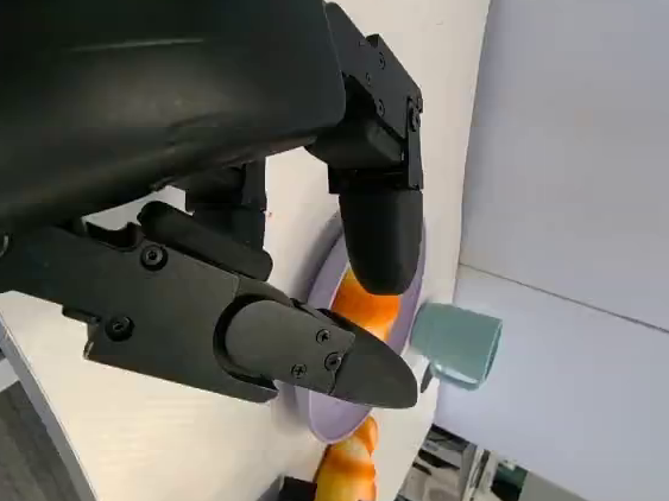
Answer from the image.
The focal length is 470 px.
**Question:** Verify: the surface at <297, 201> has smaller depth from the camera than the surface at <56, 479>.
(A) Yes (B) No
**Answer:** A

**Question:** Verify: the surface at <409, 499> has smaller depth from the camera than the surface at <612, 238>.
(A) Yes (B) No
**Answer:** B

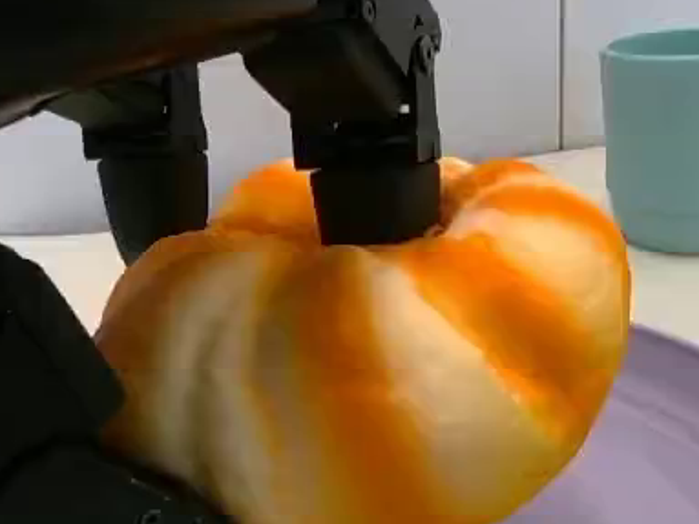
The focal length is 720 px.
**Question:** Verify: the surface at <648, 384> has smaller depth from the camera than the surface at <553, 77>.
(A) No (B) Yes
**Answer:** B

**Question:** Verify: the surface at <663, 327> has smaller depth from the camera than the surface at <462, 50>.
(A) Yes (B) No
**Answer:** A

